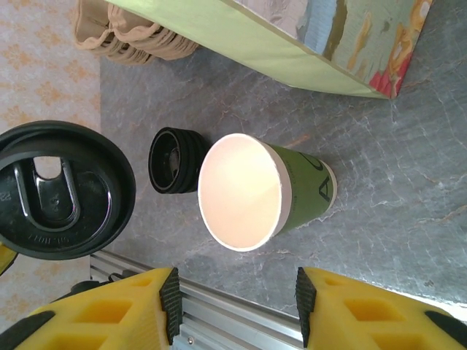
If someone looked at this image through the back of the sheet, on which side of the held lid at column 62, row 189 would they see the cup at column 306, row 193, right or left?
left

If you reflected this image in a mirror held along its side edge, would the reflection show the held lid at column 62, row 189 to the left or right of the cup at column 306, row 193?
right

